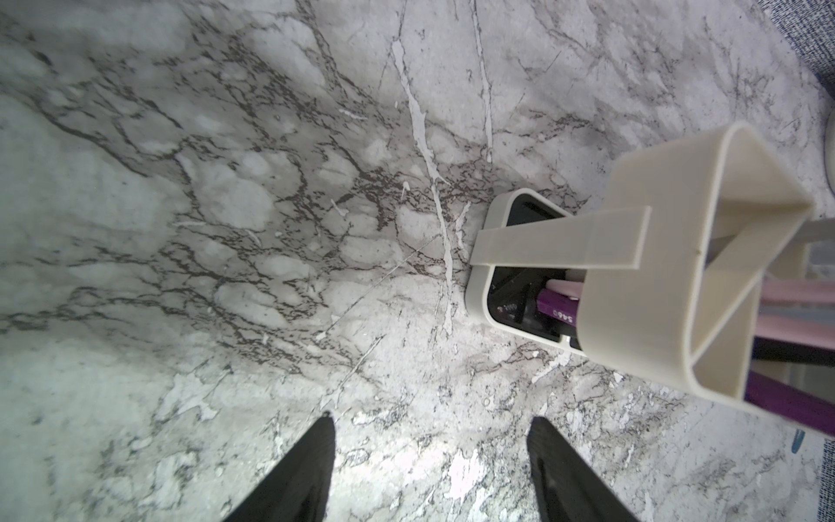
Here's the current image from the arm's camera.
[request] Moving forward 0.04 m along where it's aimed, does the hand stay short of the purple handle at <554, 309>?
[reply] yep
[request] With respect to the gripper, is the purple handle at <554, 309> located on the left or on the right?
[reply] right
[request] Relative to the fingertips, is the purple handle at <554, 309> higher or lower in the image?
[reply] higher
